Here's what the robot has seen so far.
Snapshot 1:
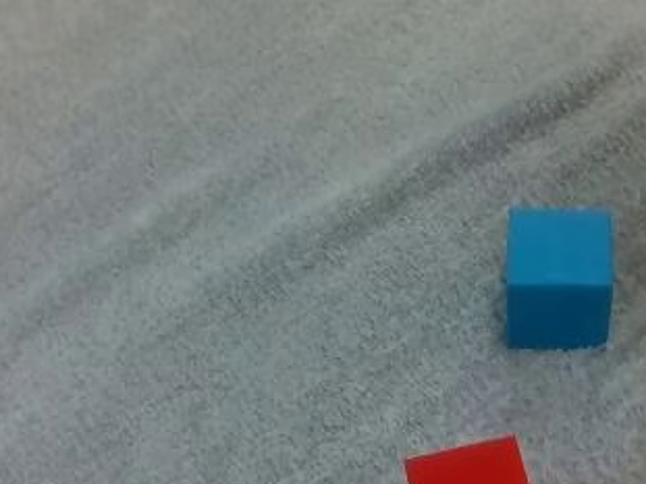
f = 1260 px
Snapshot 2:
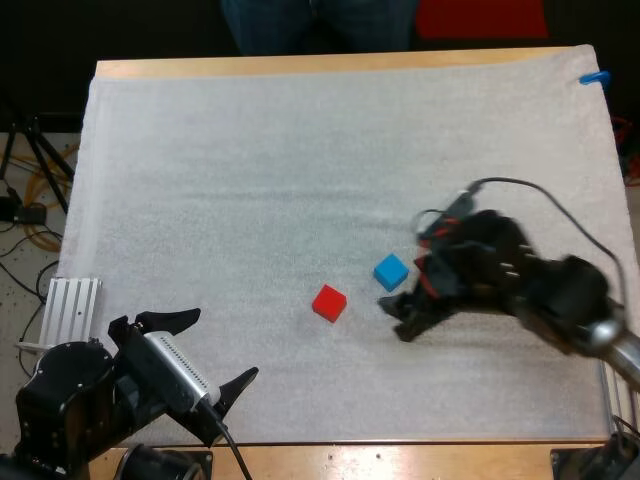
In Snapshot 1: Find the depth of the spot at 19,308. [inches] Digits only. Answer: 19.9
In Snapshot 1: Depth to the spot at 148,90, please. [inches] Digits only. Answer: 22.7
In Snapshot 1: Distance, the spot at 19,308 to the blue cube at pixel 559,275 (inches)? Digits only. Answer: 8.3
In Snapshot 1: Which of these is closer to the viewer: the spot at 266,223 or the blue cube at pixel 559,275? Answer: blue cube at pixel 559,275
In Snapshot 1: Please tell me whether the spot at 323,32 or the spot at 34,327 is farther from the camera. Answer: spot at 323,32
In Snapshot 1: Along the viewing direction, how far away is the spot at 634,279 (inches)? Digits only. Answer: 18.9
